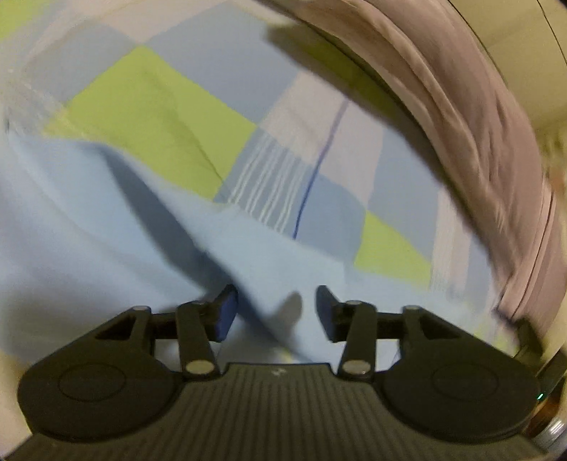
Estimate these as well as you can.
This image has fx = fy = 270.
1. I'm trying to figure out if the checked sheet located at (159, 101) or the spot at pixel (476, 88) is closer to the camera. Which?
Going with the checked sheet located at (159, 101).
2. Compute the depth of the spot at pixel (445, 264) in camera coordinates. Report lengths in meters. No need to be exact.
Estimated at 0.36 m.
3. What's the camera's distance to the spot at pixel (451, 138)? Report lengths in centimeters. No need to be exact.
Somewhere near 32 cm.
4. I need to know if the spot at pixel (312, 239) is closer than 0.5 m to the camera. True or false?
True
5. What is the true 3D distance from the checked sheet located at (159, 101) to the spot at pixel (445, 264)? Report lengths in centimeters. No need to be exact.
~43 cm
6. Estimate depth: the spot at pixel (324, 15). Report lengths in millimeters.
It's 225 mm away.
